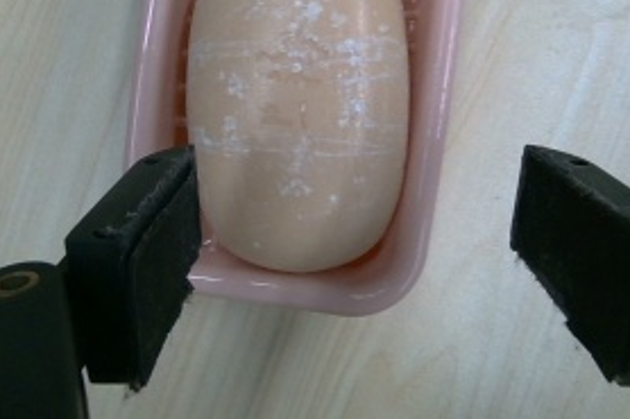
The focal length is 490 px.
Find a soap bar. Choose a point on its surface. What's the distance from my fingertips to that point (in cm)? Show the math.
Where the fingertips would meet: pixel (357, 180), depth ≈ 11.4 cm
Soap bar: pixel (295, 96), depth ≈ 11.8 cm
Ahead = object depth - fingertip depth = 11.8 - 11.4 = 0.4 cm
Right of the fingertips ≈ -1.4 cm
Down from the fingertips ≈ -2.0 cm
Distance = √(ahead² + right² + down²) = √(0.4² + (-1.4)² + (-2.0)²) = 2.5 cm
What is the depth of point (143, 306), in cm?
7.1
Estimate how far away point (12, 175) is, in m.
0.169
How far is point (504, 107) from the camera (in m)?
0.160
